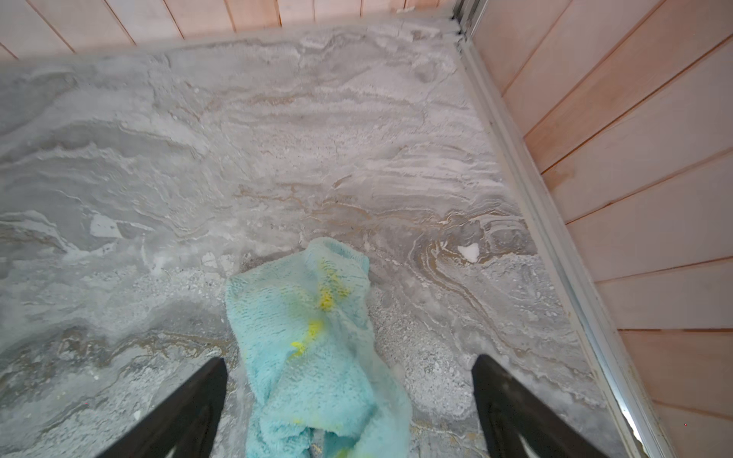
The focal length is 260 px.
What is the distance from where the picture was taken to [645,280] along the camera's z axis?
23.7 cm

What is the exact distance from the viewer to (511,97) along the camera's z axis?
34.4 cm

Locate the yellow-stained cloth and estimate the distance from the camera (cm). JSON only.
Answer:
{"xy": [317, 349], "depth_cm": 16.7}

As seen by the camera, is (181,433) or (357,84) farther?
(357,84)

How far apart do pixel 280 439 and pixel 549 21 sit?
0.451m

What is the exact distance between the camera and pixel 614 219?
25.4 cm

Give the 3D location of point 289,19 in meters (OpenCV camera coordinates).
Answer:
(-0.087, -0.272, 0.361)

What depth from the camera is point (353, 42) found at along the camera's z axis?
1.127ft

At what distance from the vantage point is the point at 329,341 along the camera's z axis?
168mm

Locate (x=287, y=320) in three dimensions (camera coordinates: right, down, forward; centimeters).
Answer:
(-4.5, 6.2, 18.0)

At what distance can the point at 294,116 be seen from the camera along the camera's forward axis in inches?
11.84

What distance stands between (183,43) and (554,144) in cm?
48.1

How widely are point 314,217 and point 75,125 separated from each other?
29.1 centimetres

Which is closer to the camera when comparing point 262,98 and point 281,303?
point 281,303

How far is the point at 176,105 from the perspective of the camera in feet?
0.985

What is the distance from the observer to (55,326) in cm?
22.2

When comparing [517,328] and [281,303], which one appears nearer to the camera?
[281,303]

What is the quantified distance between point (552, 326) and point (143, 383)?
0.361 m
